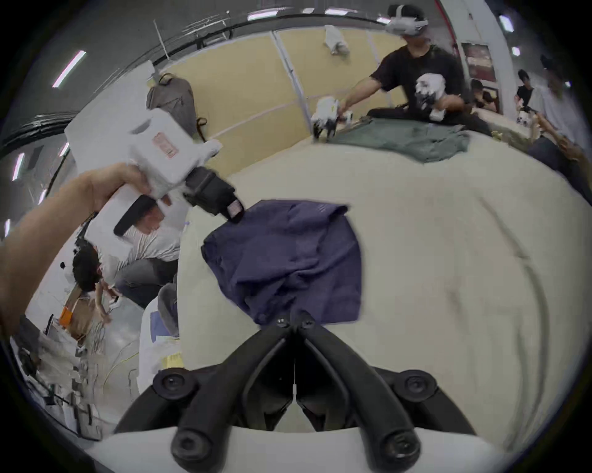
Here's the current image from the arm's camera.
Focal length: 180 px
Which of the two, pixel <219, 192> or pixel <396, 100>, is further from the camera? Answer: Pixel <396, 100>.
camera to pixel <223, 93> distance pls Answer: 84.9 cm.
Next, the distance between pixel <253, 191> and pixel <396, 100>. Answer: 193.3 cm.
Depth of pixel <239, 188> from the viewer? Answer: 71.5 cm.
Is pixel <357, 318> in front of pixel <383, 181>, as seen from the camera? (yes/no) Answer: Yes.
